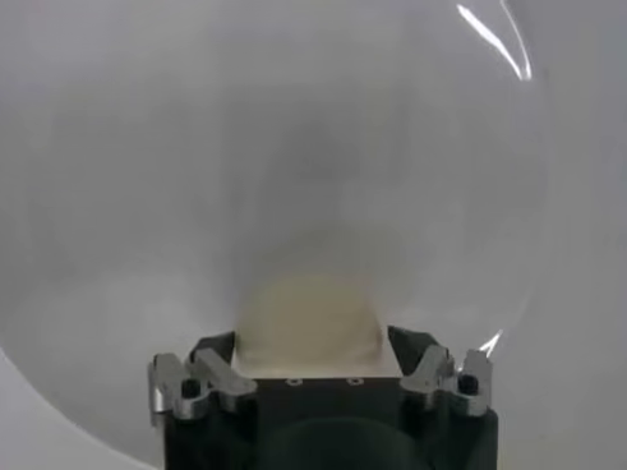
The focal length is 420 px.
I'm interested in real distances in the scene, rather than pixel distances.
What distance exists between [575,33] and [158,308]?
0.30 metres

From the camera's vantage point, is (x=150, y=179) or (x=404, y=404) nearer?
(x=404, y=404)

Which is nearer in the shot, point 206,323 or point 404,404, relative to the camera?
point 404,404

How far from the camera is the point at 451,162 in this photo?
10.01 inches

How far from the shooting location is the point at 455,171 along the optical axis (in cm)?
25.6

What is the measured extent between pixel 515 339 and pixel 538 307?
0.087 ft

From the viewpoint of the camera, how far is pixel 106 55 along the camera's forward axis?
0.20m

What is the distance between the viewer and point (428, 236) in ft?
0.84

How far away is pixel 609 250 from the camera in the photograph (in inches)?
11.80

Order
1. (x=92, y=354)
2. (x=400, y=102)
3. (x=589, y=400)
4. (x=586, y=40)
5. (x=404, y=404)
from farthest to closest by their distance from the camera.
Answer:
(x=589, y=400) > (x=586, y=40) > (x=400, y=102) > (x=92, y=354) > (x=404, y=404)

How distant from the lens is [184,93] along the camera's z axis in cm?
21.5

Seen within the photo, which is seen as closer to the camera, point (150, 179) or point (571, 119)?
point (150, 179)

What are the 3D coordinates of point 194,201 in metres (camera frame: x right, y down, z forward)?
(-0.063, -0.018, 0.221)

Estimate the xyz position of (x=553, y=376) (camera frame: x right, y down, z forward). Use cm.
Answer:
(16.8, 9.9, 29.8)

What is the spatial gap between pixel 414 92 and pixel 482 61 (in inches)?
1.63

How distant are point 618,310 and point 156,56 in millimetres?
346

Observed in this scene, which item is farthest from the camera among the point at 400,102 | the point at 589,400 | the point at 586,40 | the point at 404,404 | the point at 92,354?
the point at 589,400

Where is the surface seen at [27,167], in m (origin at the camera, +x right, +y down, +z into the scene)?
(-0.137, -0.032, 0.194)

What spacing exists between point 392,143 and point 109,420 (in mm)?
215

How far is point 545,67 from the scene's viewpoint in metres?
0.27

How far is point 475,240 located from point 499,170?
45mm

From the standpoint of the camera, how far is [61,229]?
20.2 cm

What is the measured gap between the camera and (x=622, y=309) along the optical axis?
1.013ft
